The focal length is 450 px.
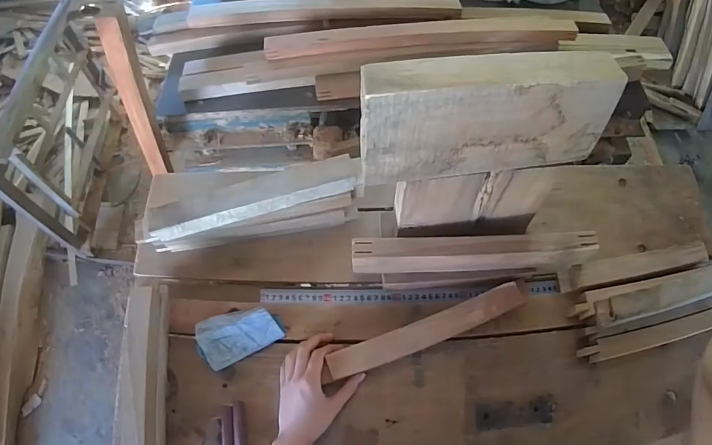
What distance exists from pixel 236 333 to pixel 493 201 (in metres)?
0.381

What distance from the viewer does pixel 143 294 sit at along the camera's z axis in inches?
22.37

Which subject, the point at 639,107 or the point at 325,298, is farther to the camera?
the point at 639,107

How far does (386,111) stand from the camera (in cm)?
37.3

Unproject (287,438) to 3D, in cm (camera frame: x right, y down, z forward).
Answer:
(-7.9, 27.2, 50.8)

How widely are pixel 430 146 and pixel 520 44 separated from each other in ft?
1.883

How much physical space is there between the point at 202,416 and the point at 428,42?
30.72 inches

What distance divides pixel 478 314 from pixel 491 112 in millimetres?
300

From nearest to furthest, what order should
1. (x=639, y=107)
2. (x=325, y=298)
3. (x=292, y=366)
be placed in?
(x=292, y=366)
(x=325, y=298)
(x=639, y=107)

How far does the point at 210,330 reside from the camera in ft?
1.926

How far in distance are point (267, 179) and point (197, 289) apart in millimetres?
224

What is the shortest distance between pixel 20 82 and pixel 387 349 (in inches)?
49.50

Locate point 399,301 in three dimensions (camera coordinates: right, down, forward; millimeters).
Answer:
(63, 113, 633)

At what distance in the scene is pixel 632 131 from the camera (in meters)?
0.897

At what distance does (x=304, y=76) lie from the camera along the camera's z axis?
86.2 centimetres

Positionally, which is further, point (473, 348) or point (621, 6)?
point (621, 6)

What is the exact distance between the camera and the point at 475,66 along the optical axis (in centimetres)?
36.4

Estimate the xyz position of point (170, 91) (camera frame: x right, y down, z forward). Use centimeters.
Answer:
(-41.7, -29.2, 91.7)

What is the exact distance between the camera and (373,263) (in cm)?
57.8

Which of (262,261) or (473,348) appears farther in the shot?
(262,261)

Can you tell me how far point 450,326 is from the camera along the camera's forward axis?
22.81 inches

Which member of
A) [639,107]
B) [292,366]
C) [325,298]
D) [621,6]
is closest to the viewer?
[292,366]

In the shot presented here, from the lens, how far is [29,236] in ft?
5.389
